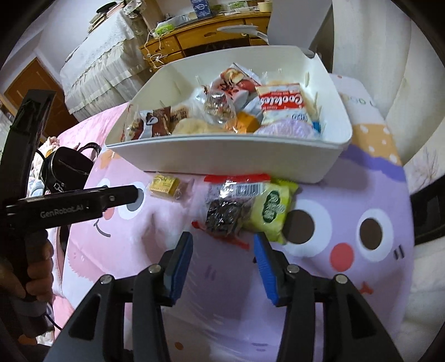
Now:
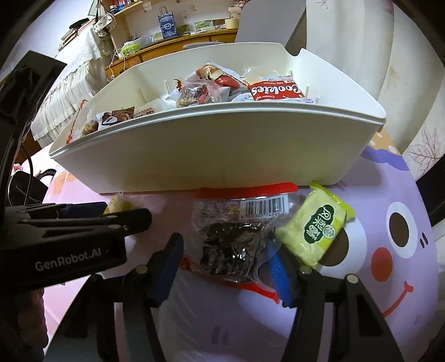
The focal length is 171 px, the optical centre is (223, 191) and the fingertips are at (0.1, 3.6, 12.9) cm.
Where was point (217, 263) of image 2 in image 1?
[214, 225]
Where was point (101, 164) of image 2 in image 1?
[147, 155]
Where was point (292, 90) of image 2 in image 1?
[294, 102]
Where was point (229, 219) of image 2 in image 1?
[225, 196]
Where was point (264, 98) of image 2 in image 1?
[268, 109]
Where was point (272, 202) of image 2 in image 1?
[253, 187]
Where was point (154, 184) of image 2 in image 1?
[182, 169]
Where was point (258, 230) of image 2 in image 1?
[240, 206]
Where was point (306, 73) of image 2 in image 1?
[315, 81]
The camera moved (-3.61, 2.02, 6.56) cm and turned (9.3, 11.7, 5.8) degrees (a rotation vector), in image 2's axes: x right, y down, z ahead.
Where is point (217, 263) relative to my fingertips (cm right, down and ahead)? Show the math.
Match in image 1: (214, 225)
Lens distortion: small
Corrected for the turn = (214, 225) rotated by (-9.3, -11.7, -5.8) degrees = (182, 259)
Parallax in x = 182 - 217 = -35 px
Pixels from centre = 182 - 223 = -41 px
Depth = (focal length * move right - pixels from centre * move ahead) / parallax = (171 * (-3.61) - (-41) * 6.56) / (-35) = (-617.31 - (-268.96)) / (-35) = -348.35 / (-35) = 10.0 cm
Right of the camera: about -0.4 cm
Down from the camera: about 4.5 cm
Offset = (right, down, depth) - fingertips = (-0.4, 4.5, 10.0) - (0.1, 3.6, 12.9) = (-0.5, 0.9, -2.9) cm
Between the fingers? maybe
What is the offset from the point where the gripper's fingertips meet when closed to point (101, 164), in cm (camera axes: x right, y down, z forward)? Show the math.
Match in image 1: (147, 155)
Lens distortion: large, but it has little effect on this depth
Corrected for the turn = (147, 155) rotated by (-9.3, -11.7, -5.8) degrees = (100, 191)
Parallax in y = 191 - 164 = 27 px
Pixels from centre = 191 - 191 = 0 px
Depth = (focal length * move down - pixels from centre * move ahead) / parallax = (171 * 2.02 - 0 * 6.56) / 27 = (345.42 - 0) / 27 = 345.42 / 27 = 12.8 cm
Right of the camera: about -11.4 cm
Down from the camera: about -2.5 cm
Offset = (right, down, depth) - fingertips = (-11.4, -2.5, 12.8) - (0.1, 3.6, 12.9) = (-11.5, -6.1, -0.1) cm
Between the fingers? no
